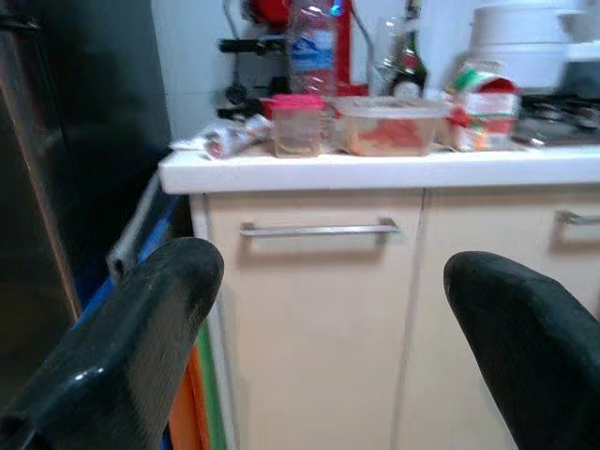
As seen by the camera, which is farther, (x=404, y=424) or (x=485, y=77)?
(x=404, y=424)

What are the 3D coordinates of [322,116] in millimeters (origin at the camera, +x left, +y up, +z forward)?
(-27, 145, 495)

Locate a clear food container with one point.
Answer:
(389, 125)

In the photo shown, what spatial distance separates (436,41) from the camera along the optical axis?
86.1 centimetres

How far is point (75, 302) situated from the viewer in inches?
20.03

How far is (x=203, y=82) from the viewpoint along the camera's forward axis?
0.88 m

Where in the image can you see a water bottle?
[309,48]

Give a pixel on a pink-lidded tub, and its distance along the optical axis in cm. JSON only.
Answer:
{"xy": [297, 125], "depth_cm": 45.8}

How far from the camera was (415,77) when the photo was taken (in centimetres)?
83.2

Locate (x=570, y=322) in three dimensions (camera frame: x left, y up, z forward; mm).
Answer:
(-45, -16, 64)

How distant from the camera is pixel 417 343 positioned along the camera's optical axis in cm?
60.2

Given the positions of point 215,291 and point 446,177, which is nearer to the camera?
point 215,291

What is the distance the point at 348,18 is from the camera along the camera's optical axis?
2.304 feet

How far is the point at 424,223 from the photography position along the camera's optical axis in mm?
516

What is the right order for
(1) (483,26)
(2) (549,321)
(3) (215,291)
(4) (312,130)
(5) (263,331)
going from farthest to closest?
(1) (483,26) > (5) (263,331) > (4) (312,130) > (3) (215,291) > (2) (549,321)

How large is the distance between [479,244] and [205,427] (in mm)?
498

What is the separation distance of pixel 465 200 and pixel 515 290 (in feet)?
1.53

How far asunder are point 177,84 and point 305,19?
1.538 feet

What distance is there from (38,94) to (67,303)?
0.871 ft

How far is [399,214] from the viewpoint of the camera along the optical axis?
50.9 centimetres
